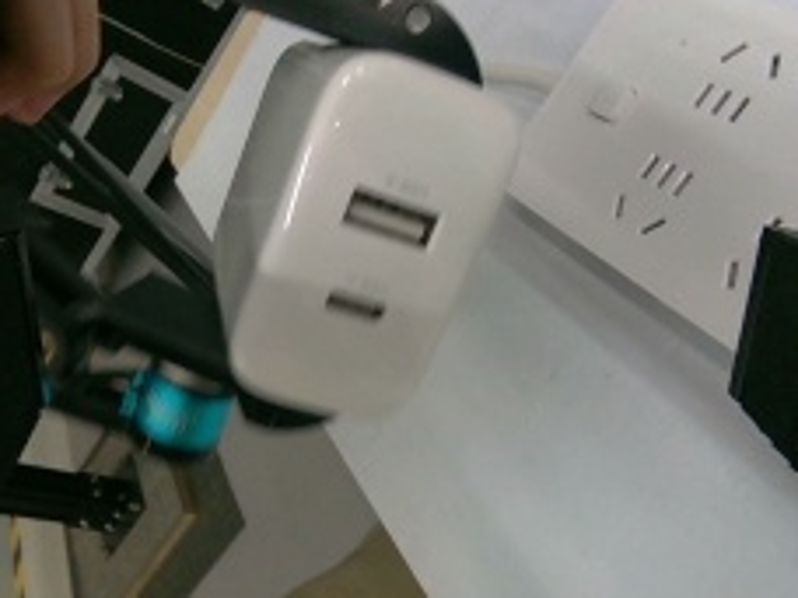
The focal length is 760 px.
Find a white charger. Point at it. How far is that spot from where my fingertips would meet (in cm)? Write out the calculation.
Where the fingertips would meet: pixel (370, 305), depth ~ 11.2 cm
White charger: pixel (379, 148), depth ~ 7.7 cm
Ahead = object depth - fingertip depth = 7.7 - 11.2 = -3.5 cm
Right of the fingertips ~ -0.2 cm
Down from the fingertips ~ -1.8 cm
Distance = sqrt(ahead**2 + right**2 + down**2) = sqrt((-3.5)**2 + (-0.2)**2 + (-1.8)**2) = 3.9 cm
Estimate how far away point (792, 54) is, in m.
0.21
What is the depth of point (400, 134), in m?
0.08
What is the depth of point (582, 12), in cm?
30.9
